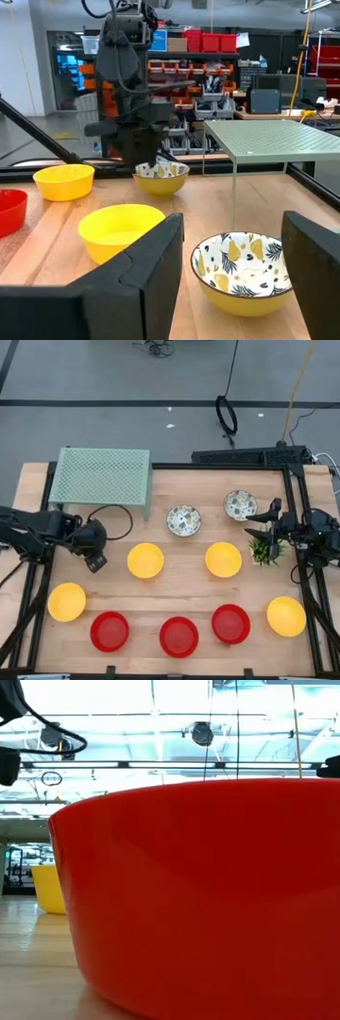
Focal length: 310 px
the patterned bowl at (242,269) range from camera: 1.2 ft
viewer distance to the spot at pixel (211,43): 7.0 ft
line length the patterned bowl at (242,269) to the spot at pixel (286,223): 0.9 ft
